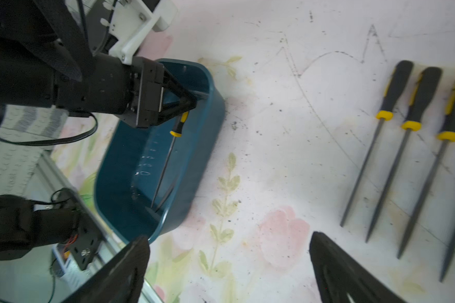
Prompt: Camera view: the black-and-yellow-handled steel file at (x=401, y=73) left or right of the gripper?
1) right 2) left
Response: 1

